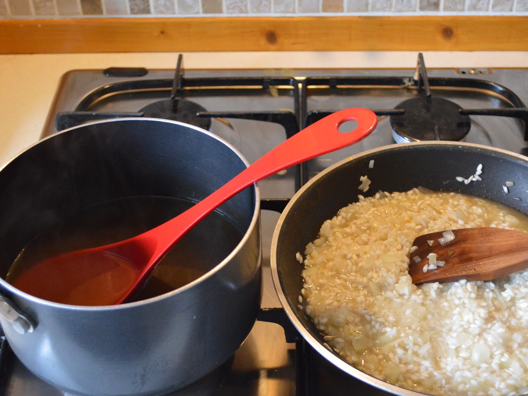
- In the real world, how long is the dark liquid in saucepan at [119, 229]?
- about 6.9in
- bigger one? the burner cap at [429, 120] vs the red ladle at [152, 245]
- the red ladle
